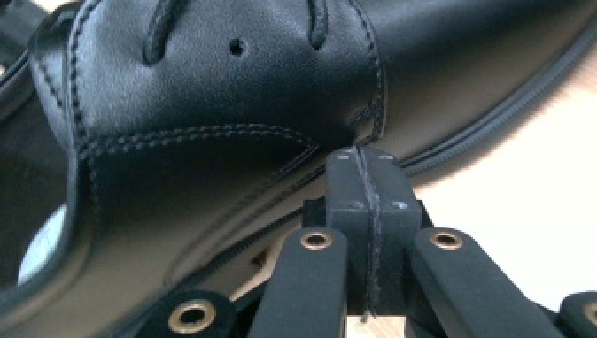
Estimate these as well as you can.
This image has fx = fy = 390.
1. Need the farther of the point at <275, 181> and the point at <525, 64> from the camera. Reply in plain English.
The farther one is the point at <525, 64>.
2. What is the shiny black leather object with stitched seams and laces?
A black leather shoe
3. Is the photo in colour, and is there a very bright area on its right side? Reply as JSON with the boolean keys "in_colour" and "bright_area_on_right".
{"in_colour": true, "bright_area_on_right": true}
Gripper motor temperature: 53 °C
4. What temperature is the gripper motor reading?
53 °C
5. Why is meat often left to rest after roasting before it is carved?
Resting helps the meat hold on to more of its juices when it is cut.
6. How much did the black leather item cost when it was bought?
I can't tell its price from the photo.
